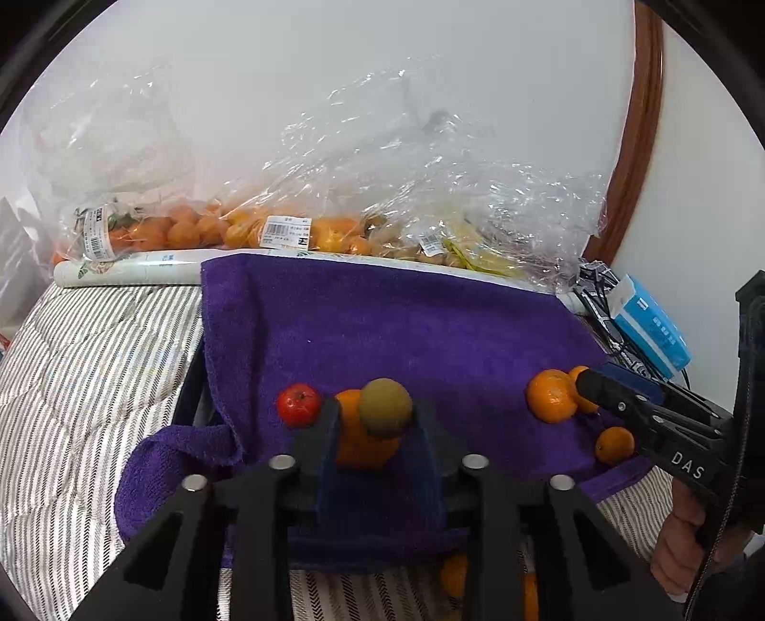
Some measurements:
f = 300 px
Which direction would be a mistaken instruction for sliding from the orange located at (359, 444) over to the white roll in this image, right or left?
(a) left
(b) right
b
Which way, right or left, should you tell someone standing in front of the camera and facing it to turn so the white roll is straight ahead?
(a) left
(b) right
b
